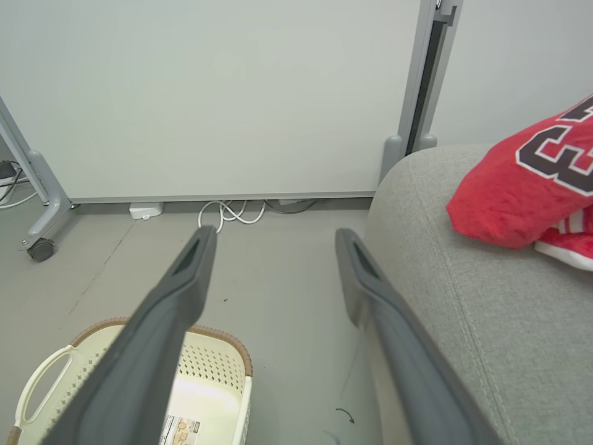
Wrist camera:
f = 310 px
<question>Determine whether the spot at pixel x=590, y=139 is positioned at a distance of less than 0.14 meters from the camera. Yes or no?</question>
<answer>no</answer>
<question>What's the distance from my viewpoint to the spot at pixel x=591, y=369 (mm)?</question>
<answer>199</answer>
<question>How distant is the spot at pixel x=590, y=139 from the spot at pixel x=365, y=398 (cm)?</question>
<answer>47.3</answer>
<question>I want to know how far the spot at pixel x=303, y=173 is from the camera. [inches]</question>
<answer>31.5</answer>
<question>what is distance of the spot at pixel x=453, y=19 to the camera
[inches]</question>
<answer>22.4</answer>
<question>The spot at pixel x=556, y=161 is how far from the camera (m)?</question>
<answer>0.239</answer>
